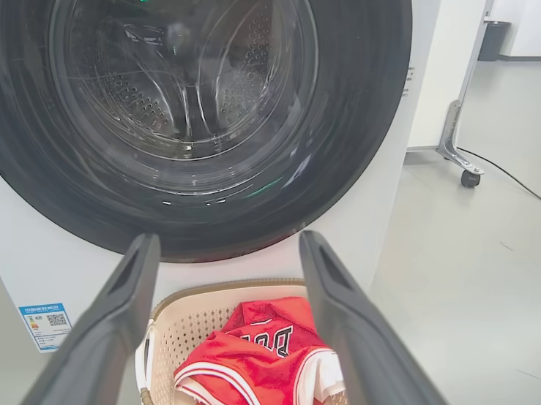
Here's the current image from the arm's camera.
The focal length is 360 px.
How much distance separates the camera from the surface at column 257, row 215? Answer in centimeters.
46.5 centimeters.

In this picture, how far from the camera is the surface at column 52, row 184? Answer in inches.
16.0 inches.

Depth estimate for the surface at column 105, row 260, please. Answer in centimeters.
50.8 centimeters.

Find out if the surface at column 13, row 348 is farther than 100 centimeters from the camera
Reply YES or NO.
NO.

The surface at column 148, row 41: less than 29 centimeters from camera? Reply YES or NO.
NO.

